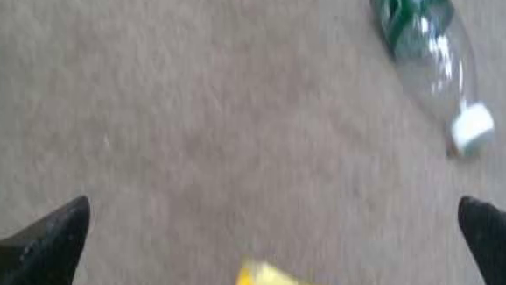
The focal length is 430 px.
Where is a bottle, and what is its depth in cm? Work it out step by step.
Location: (423, 30)
Edge pixels: (394, 58), (464, 29)
Size in pixels = √((464 − 394)² + (58 − 29)²) = 76 px
Physical size ≈ 6.7 cm
Distance = focal length × physical size ÷ size in pixels = 430 × 6.7 ÷ 76 = 37.9 cm
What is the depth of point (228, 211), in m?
0.289
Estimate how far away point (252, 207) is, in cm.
29.4
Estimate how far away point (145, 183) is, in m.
0.284
